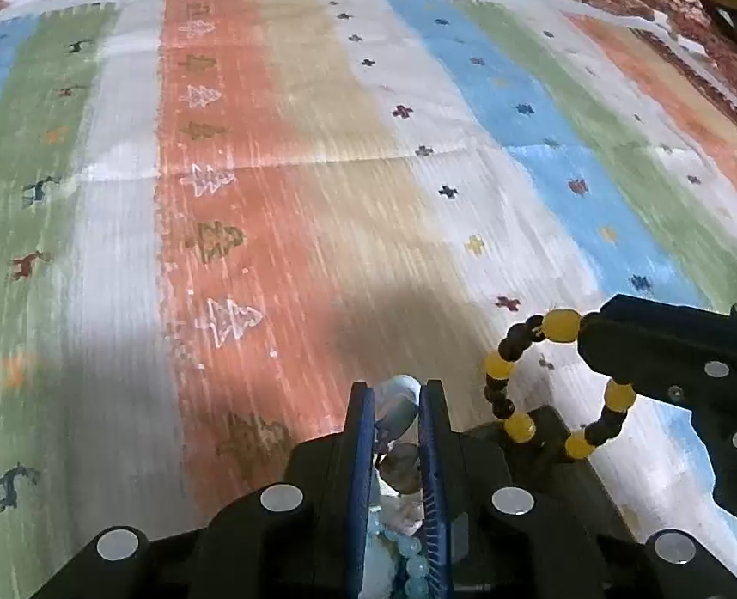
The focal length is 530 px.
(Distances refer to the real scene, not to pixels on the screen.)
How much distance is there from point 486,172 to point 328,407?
0.269 meters

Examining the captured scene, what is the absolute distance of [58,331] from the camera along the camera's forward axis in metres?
0.294

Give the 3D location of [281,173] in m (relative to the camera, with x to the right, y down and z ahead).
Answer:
(-0.071, -0.102, 0.416)

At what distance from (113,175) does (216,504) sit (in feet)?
0.900

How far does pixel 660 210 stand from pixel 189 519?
1.626ft

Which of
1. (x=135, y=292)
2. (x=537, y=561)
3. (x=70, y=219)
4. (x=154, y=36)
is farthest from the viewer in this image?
(x=154, y=36)

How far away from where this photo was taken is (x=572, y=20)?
2.572ft

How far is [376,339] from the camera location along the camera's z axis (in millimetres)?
333

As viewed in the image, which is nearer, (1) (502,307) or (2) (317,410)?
(2) (317,410)

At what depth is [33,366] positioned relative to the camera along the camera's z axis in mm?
275

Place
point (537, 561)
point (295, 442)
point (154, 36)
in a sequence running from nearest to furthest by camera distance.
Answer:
point (537, 561) → point (295, 442) → point (154, 36)

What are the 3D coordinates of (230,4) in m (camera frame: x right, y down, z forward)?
(-0.185, -0.381, 0.596)

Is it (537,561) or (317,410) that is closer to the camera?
(537,561)

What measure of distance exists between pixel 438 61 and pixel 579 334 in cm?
51.6

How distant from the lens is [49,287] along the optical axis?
12.28 inches

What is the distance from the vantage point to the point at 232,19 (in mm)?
572

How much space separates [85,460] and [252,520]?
0.231 metres

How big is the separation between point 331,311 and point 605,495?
7.92 inches

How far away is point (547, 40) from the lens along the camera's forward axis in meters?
0.692

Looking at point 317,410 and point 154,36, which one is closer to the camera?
point 317,410

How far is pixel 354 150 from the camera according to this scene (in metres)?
0.449

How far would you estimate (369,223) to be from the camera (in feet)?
1.299

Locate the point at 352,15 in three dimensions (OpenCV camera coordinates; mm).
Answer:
(-24, -373, 626)
